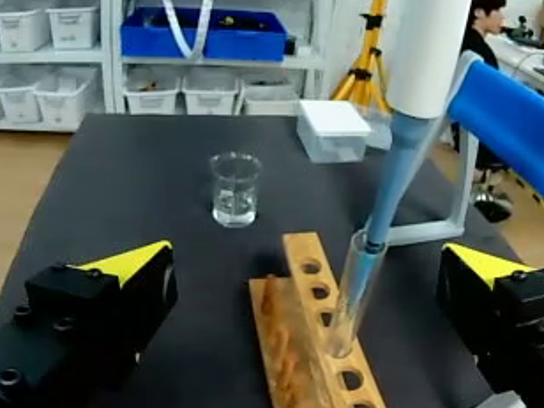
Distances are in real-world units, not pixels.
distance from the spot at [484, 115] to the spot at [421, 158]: 10.3 centimetres
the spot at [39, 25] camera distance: 160.1 centimetres
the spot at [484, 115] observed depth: 31.6 centimetres
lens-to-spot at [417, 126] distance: 13.9 centimetres
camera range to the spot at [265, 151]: 67.2 centimetres
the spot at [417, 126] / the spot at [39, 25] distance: 218.6 centimetres
